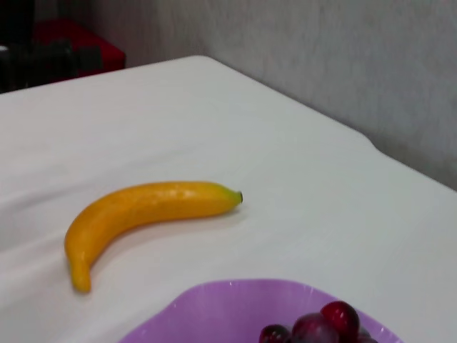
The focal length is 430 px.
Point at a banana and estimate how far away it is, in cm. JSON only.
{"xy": [131, 207], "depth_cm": 43.1}
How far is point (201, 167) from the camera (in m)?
0.549
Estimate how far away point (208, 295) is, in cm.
32.9
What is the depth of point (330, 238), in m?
0.458
